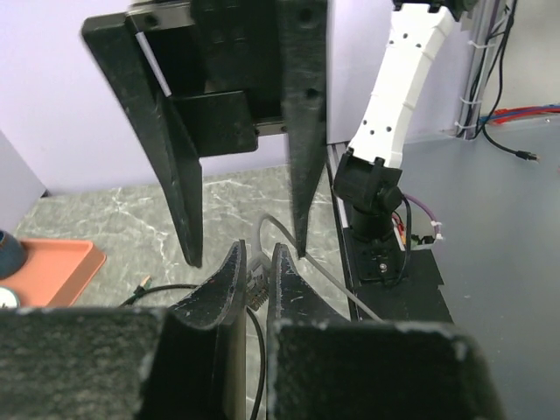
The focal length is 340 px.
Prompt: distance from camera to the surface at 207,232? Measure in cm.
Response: 63.9 centimeters

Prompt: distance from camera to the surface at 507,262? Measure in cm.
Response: 48.2 centimeters

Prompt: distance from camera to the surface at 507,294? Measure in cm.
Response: 44.7 centimeters

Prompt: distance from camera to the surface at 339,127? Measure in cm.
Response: 76.3 centimeters

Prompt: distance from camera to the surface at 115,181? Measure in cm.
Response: 85.1 centimeters

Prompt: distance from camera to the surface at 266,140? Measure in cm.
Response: 77.7 centimeters

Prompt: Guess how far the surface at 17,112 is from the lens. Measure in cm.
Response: 72.7 centimeters

